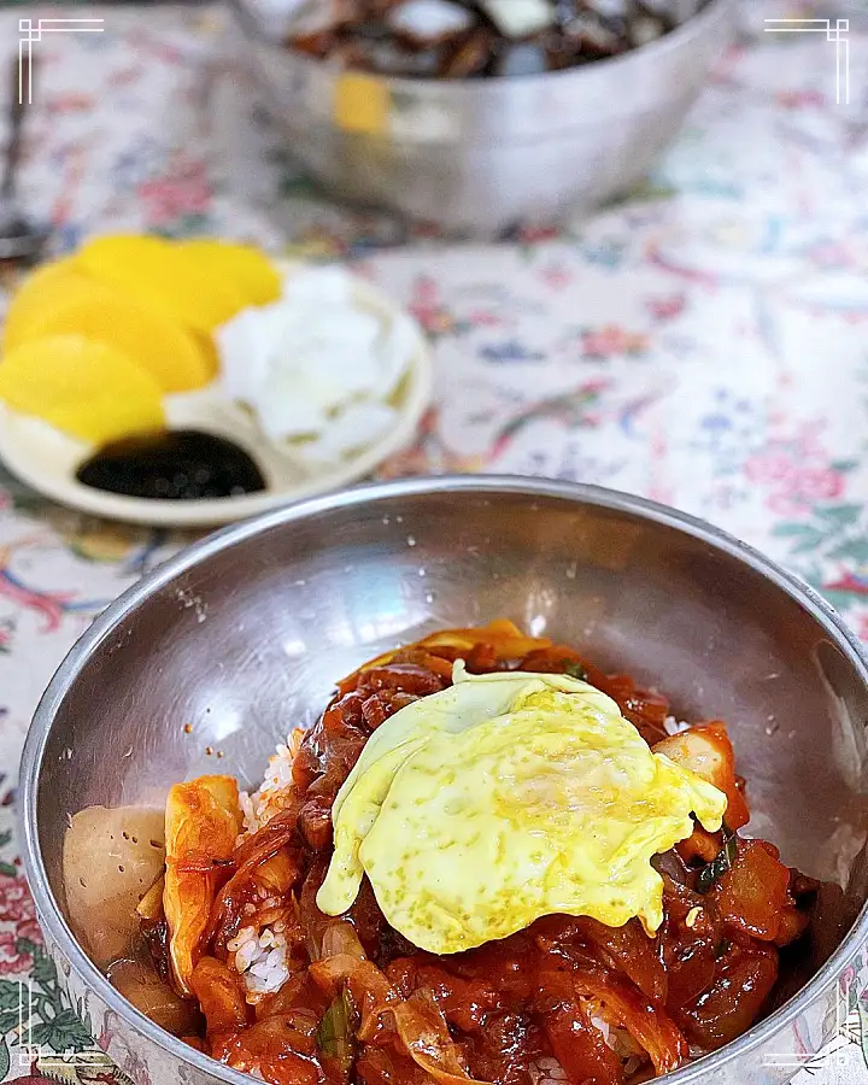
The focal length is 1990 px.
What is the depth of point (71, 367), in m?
0.657
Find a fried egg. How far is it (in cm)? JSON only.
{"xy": [509, 813], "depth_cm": 44.6}
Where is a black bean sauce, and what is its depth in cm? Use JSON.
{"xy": [172, 468], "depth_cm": 65.7}
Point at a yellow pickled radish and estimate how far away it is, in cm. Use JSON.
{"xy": [163, 279], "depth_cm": 69.3}
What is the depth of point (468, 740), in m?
0.463
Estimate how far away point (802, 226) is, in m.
0.791
